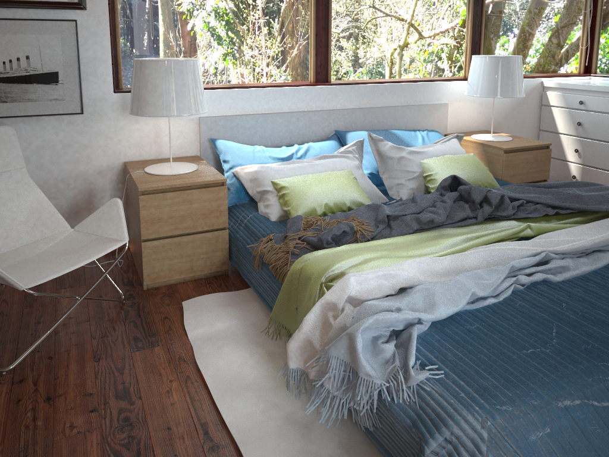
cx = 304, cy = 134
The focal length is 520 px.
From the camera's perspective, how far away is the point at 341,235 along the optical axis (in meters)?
2.25

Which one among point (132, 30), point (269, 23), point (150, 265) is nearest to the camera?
point (150, 265)

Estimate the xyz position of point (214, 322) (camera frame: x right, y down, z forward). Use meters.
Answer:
(-0.38, 0.79, 2.18)

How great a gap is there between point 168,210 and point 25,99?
986mm

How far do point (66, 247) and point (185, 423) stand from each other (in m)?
1.04

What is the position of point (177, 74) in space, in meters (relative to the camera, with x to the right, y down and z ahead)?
(-0.63, -0.29, 2.56)

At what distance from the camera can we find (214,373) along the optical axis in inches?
73.1

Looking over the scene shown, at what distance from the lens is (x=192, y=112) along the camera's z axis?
261 centimetres

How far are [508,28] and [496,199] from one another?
234cm

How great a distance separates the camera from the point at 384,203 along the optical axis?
9.53 ft

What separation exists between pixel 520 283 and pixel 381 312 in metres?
0.68

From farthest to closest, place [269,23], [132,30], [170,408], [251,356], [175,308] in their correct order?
[269,23] > [132,30] > [175,308] > [251,356] > [170,408]

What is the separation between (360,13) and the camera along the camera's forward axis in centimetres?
352

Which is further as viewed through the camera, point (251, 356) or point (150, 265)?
point (150, 265)

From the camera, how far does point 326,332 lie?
5.36 ft

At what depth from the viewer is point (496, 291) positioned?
5.97 feet

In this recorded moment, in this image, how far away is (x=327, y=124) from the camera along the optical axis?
3.47m

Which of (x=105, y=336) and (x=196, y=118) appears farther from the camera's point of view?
(x=196, y=118)

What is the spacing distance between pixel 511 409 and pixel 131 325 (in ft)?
5.11

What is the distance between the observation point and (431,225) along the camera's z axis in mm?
2285

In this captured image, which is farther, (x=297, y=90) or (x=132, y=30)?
(x=297, y=90)

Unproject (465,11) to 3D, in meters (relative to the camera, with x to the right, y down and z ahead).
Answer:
(1.25, -0.96, 4.02)

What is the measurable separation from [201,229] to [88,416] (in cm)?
103
